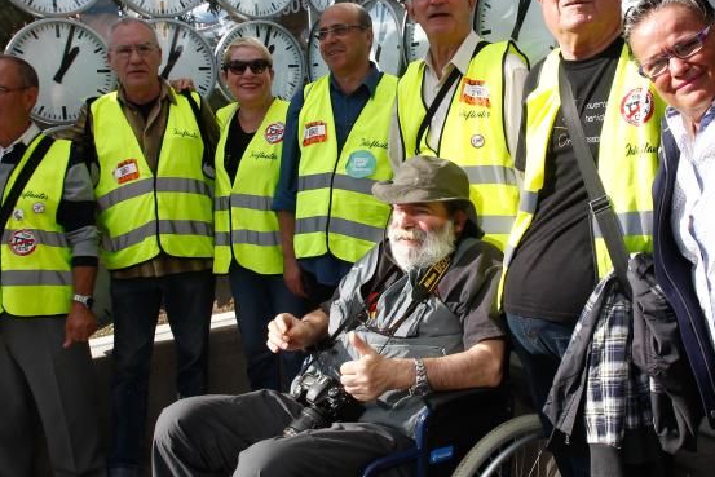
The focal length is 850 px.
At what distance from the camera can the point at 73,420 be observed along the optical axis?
3609 mm

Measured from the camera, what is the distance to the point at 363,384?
2.26 m

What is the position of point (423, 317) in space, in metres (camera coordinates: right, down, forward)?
(0.20, 0.23, 2.53)

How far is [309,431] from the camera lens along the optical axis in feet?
7.75

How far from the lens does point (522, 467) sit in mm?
2501

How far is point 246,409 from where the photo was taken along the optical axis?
102 inches

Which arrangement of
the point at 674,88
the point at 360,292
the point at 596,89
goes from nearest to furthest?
the point at 674,88 → the point at 596,89 → the point at 360,292

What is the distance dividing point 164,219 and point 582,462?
2.11 m

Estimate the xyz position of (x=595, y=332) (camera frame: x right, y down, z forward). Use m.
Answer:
(0.56, 0.22, 1.99)

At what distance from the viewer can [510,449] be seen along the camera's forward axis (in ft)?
7.69

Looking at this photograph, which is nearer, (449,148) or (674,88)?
(674,88)

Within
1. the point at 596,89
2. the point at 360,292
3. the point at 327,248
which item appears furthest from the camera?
the point at 327,248

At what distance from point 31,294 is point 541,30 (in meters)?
2.27

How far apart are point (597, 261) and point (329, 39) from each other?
1715mm

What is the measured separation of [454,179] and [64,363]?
1913 mm

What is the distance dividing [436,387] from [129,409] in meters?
1.86

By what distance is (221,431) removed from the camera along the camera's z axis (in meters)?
2.51

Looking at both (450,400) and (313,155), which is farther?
(313,155)

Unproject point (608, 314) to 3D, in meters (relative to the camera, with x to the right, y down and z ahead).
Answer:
(0.59, 0.18, 1.98)

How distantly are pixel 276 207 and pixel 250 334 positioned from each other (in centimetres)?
58

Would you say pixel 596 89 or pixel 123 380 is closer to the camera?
pixel 596 89

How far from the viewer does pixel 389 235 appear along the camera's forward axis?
2626mm

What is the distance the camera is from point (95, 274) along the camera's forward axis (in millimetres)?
3593
